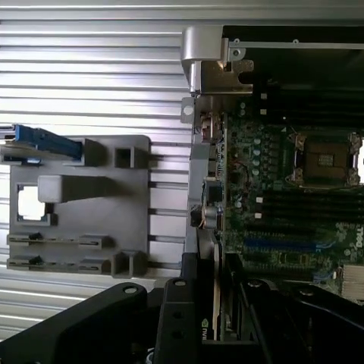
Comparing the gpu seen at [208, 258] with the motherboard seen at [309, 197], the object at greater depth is the motherboard.
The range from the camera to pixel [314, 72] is 0.331 metres.
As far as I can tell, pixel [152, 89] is 0.445 metres from the camera.
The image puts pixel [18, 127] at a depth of 0.288 metres.
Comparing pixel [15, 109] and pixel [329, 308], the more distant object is pixel [15, 109].
